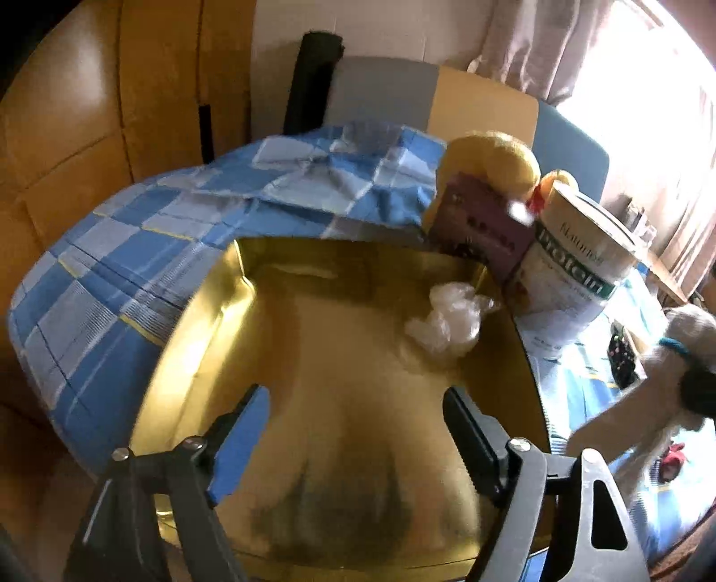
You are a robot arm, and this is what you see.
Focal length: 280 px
Query: Can you tell me which is farther away, the spot at pixel (465, 120) or the spot at pixel (379, 333)?
Result: spot at pixel (465, 120)
Query: Can you tell me which is farther away, the spot at pixel (162, 404) or the spot at pixel (214, 293)?
Result: spot at pixel (214, 293)
Query: At what distance from the camera does the spot at pixel (464, 262) appear (cm)? Just the number.
Result: 27.1
Query: What's the distance from my viewpoint to the spot at pixel (134, 317) (cm)? Just the number.
Result: 24.2
Query: From this vantage point, how far off is the spot at pixel (532, 204) (cm)? Just the number.
Result: 25.6
Query: Report the point-to-point distance between the spot at pixel (134, 317) and the spot at pixel (464, 262). Use cm. Just the number.
Result: 37.6
Query: What is the Euclidean distance between the spot at pixel (465, 120) and the spot at pixel (379, 333) (cm)? Just the number.
Result: 87.5
